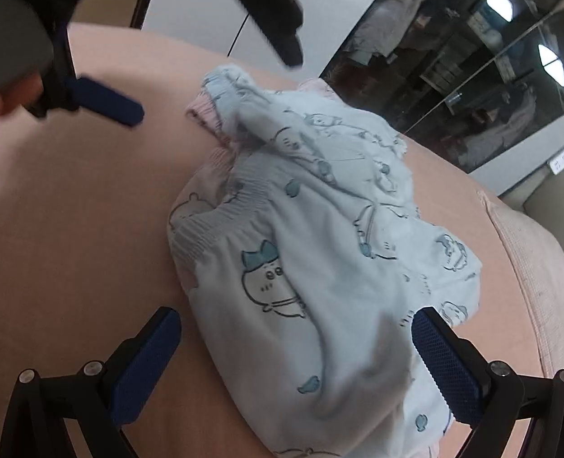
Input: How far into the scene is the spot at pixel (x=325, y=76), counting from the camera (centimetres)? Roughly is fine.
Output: 111
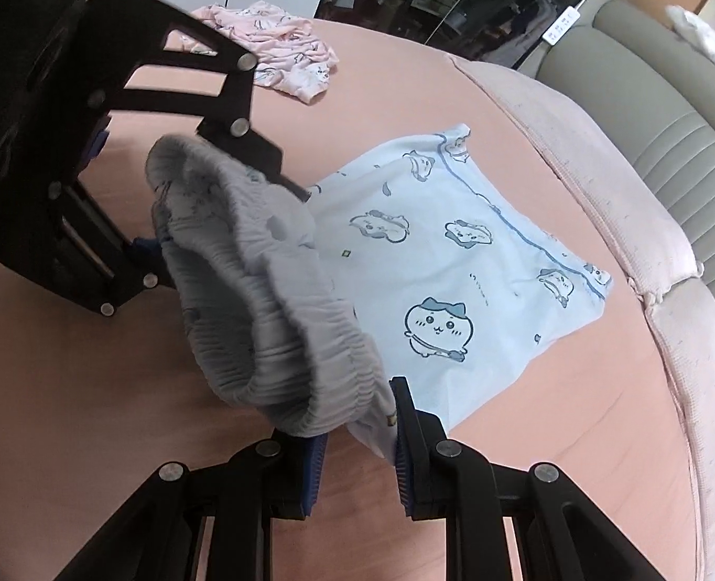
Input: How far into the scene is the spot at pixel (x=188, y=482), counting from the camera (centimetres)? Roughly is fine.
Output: 6
